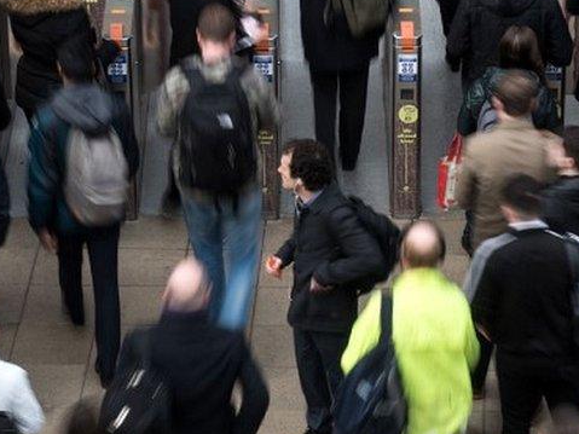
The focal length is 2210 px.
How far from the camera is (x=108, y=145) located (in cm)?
1007

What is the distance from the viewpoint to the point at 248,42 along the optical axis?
11.7m

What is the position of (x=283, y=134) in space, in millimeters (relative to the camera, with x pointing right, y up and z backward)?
(-35, 472, -12723)

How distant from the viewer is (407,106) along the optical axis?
1200cm

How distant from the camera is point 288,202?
12.4m

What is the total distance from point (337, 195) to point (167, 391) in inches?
62.0

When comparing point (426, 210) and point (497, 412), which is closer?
point (497, 412)

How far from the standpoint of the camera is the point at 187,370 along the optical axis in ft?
26.7

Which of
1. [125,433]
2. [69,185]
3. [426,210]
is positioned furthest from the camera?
[426,210]

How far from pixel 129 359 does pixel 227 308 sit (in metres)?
1.84

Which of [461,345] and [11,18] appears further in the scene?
[11,18]

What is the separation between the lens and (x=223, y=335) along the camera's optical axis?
8200 mm

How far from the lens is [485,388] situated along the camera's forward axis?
34.3 feet

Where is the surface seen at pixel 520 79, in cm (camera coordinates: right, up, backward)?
(102, 61, -974)

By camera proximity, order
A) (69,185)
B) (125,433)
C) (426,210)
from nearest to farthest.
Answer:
1. (125,433)
2. (69,185)
3. (426,210)

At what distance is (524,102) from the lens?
9693mm

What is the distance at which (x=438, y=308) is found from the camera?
8427mm

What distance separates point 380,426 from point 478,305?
78 centimetres

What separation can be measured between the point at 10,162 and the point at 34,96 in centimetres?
120

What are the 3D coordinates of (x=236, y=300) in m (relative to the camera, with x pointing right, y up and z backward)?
(-0.24, -0.38, -10.02)

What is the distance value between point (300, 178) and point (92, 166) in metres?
1.19

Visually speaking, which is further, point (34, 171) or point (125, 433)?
point (34, 171)

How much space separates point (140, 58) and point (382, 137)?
4.84 feet
